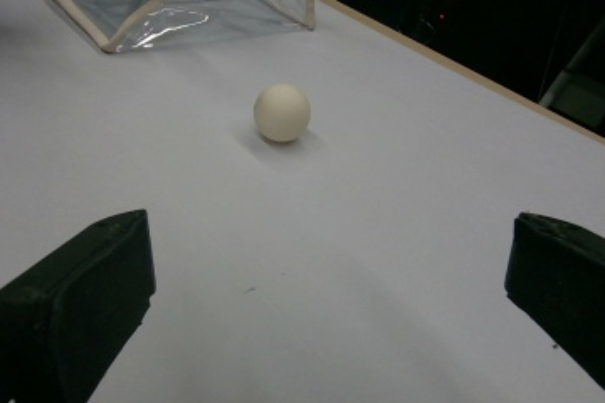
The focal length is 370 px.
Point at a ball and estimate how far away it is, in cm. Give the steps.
Location: (281, 111)
Opposite edges: (282, 84), (282, 143)
Size in the image = 143 - 84 = 59 px
Actual size ≈ 3.9 cm
Depth = focal length · actual size / size in the image = 370 · 3.9 / 59 = 24.5 cm
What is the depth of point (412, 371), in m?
0.160
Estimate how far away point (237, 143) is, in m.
0.254
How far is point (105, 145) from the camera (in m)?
0.228
